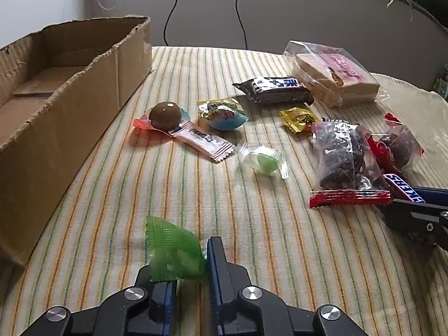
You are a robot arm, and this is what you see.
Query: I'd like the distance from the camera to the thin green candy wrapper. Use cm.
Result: 9.5
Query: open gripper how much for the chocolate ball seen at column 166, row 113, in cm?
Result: 2.5
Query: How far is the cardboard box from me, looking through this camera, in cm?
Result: 8.9
